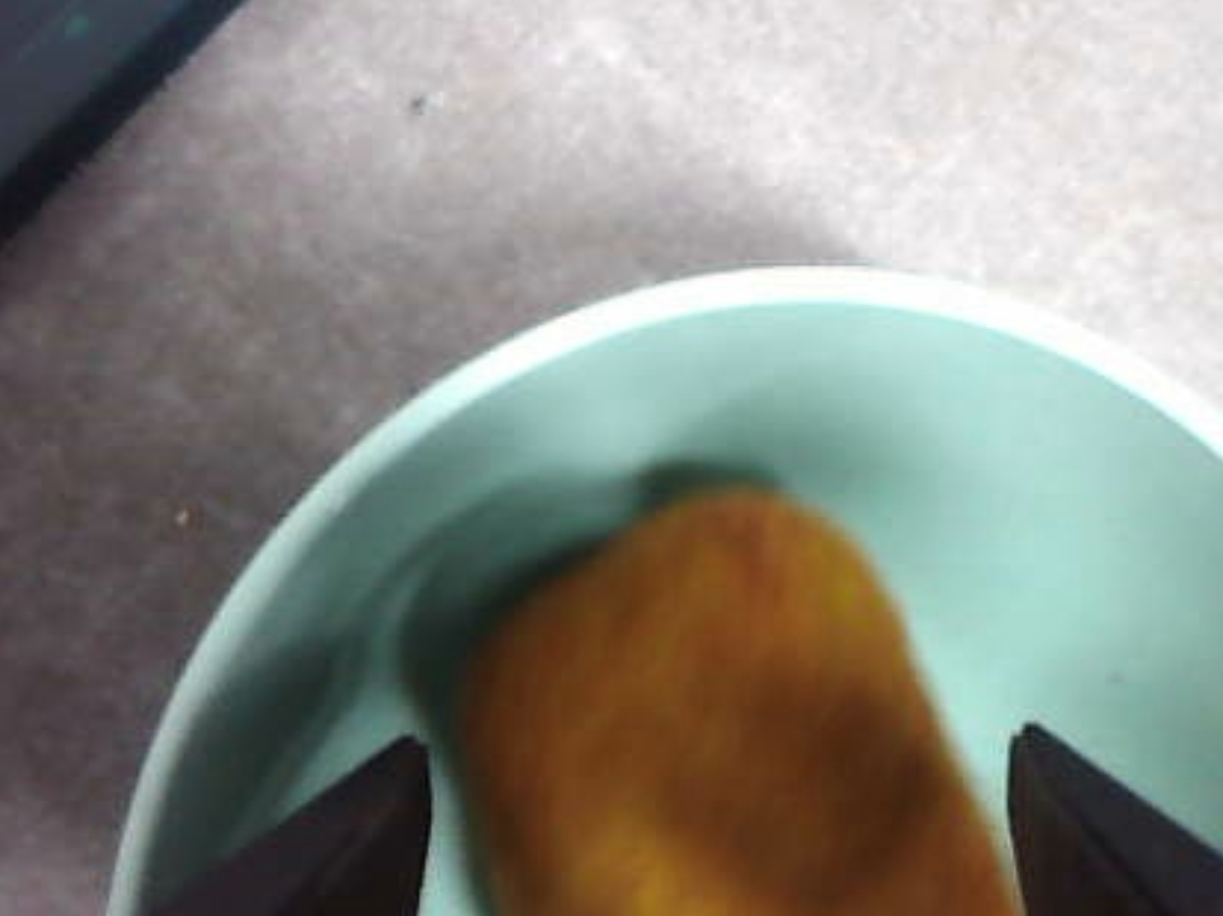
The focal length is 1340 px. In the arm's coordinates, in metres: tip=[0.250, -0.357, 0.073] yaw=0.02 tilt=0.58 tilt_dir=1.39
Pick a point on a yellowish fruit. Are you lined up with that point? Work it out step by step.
Yellowish fruit: pixel (734, 834)
Where the gripper would land: (730, 769)
Offset right in the image ≈ 0.000 m
Offset up in the image ≈ -0.006 m
Image right, in the arm's axes = (cos(yaw), sin(yaw)) = (cos(0.02), sin(0.02)) = (1.000, 0.020)
Image up, in the arm's axes = (-sin(yaw), cos(yaw)) = (-0.020, 1.000)
Move = offset right × image right + offset up × image up = 0.000 × (1.000, 0.020) + (-0.006) × (-0.020, 1.000) = (0.000, -0.006) m
Goal = tip + move = (0.250, -0.357) + (0.000, -0.006) = (0.250, -0.363) m
Length of the move = √(0.000² + (-0.006)²) = 0.006 m
Lined up (within 0.02 m)? 0.006 < 0.02, so yes
